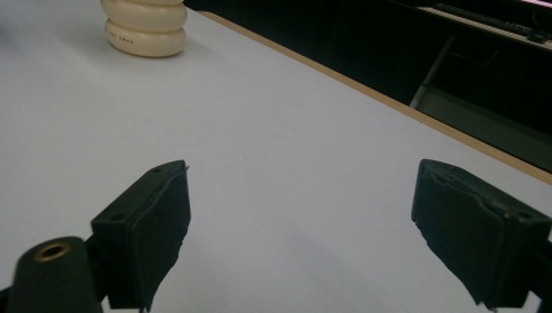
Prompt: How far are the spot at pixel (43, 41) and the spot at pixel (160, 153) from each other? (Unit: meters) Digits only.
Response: 0.260

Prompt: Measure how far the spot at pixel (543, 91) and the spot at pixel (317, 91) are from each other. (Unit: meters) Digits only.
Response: 1.559

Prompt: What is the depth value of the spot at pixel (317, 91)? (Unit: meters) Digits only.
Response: 0.408

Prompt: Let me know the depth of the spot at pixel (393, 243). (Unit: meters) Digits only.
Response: 0.211

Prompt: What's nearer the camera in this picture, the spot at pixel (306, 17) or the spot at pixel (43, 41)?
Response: spot at pixel (43, 41)

